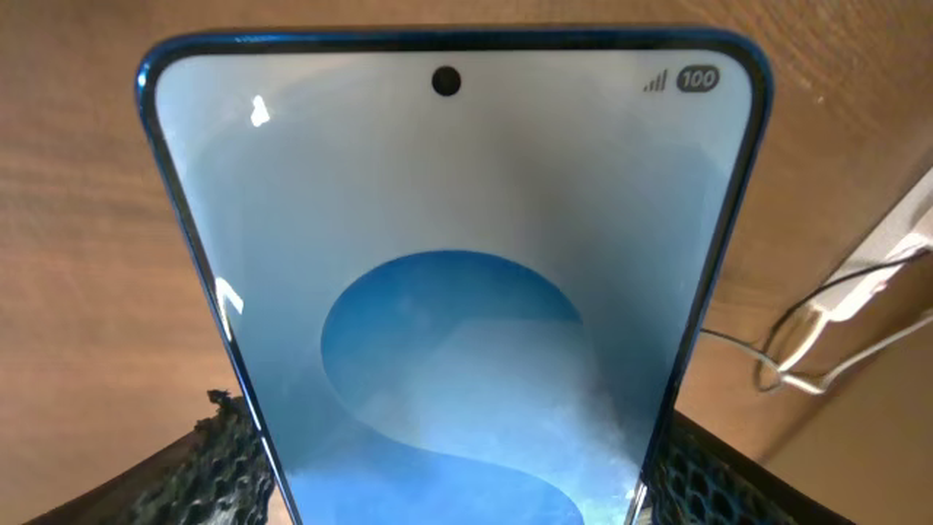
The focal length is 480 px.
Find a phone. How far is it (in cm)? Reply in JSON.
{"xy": [455, 191], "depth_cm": 6.3}
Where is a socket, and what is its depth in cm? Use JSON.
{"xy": [898, 235], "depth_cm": 44.0}
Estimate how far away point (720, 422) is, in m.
0.604
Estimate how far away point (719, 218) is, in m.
0.064
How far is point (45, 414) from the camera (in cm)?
20.2
